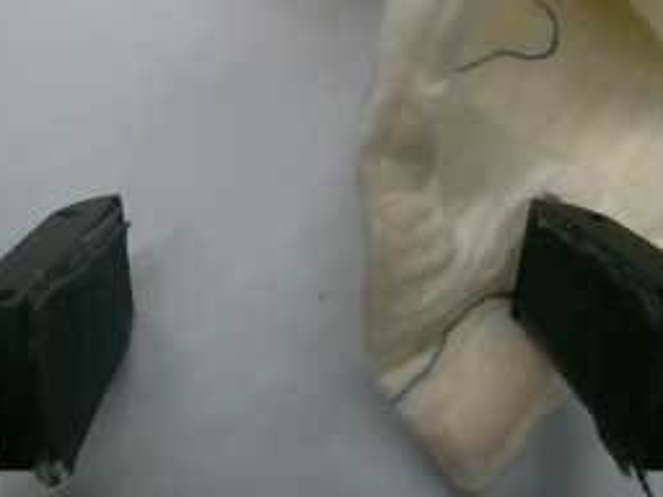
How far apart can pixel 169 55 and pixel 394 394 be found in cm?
9.0

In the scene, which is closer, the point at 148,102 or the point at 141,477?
the point at 141,477

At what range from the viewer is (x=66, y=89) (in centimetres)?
12.0

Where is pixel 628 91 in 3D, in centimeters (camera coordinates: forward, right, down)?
(11.3, 5.7, -3.0)

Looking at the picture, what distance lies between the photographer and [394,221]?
0.088 m

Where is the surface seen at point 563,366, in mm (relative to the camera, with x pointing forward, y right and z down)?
(82, 33, 17)

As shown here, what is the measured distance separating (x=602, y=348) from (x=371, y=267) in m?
0.032

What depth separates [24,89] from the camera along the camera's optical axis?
0.119m

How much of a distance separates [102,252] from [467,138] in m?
0.067

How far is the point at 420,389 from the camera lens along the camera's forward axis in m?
0.086

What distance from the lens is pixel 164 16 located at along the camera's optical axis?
0.429 ft

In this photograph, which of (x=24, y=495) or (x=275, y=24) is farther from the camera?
(x=275, y=24)

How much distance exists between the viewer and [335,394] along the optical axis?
100mm

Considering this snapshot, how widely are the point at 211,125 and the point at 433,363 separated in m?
0.069

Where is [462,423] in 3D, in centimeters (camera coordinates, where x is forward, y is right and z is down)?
(8.5, 1.9, 2.6)

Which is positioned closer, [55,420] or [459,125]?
[55,420]

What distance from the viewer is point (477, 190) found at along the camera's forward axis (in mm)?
100

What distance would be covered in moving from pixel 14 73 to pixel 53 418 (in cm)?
9.1

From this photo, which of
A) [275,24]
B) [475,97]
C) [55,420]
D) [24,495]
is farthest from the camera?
[275,24]

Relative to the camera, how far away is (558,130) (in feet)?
0.359

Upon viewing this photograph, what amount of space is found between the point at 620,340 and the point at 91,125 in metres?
0.105

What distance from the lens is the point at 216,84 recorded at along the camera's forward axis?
0.407 ft

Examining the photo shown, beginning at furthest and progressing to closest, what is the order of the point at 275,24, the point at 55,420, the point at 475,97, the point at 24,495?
the point at 275,24 → the point at 475,97 → the point at 24,495 → the point at 55,420
